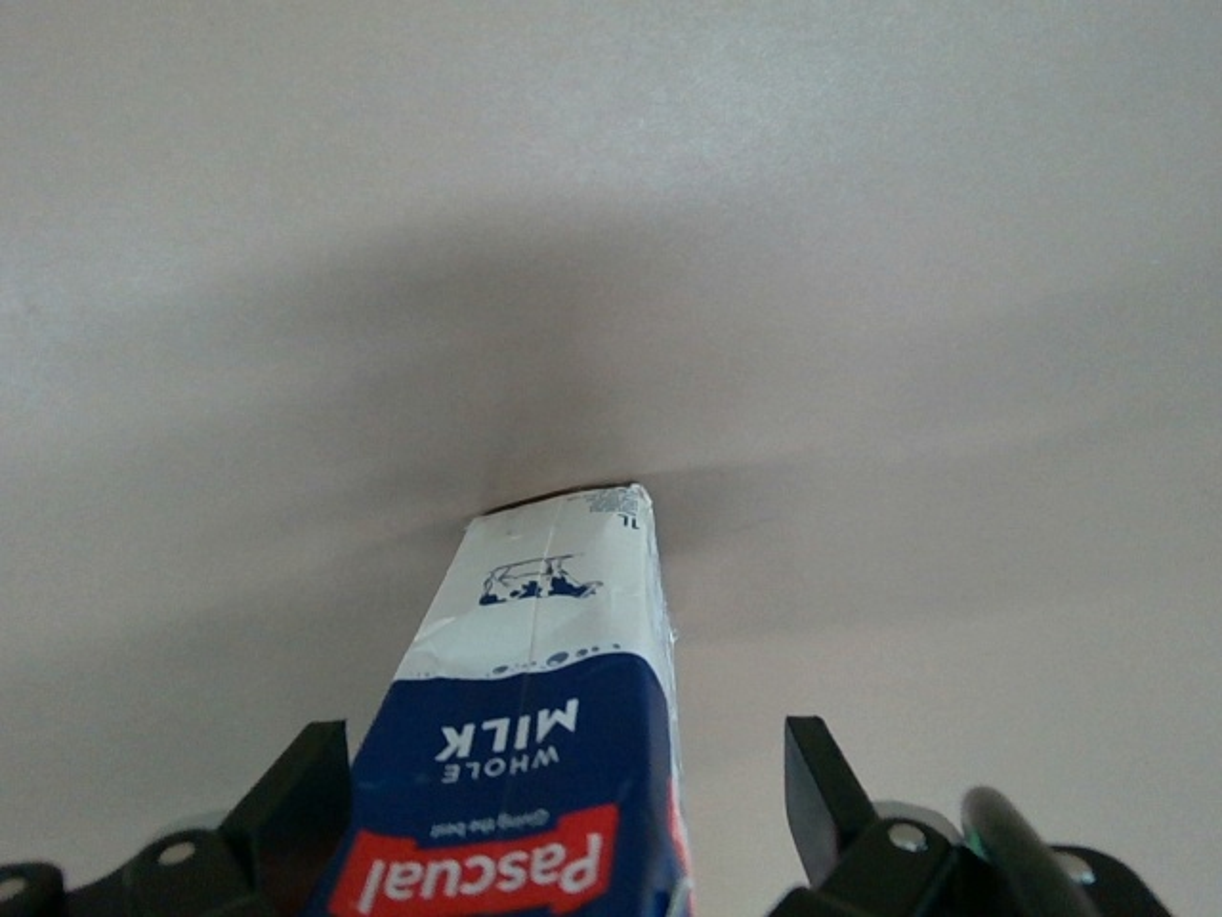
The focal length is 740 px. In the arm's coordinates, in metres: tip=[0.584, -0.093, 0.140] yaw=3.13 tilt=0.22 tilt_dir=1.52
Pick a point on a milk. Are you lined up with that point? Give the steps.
Milk: at (526, 763)
Spot straight below the gripper: (584, 529)
Offset right in the picture: about -0.005 m
Offset up in the picture: about 0.012 m, ignoring height (the point only appears below the landing spot because of the viewpoint)
Picture right, in the arm's axes = (cos(yaw), sin(yaw)) = (cos(3.13), sin(3.13)) = (-1.000, 0.012)
Picture up, in the arm's axes = (-sin(yaw), cos(yaw)) = (-0.012, -1.000)
Move = offset right * picture right + offset up * picture up = -0.005 * (-1.000, 0.012) + 0.012 * (-0.012, -1.000) = (0.005, -0.012) m
Target = tip + move = (0.584, -0.093) + (0.005, -0.012) = (0.589, -0.105) m
Distance to move = sqrt(0.005^2 + (-0.012)^2) = 0.013 m
Lined up (within 0.02 m)? 0.013 < 0.02, so yes
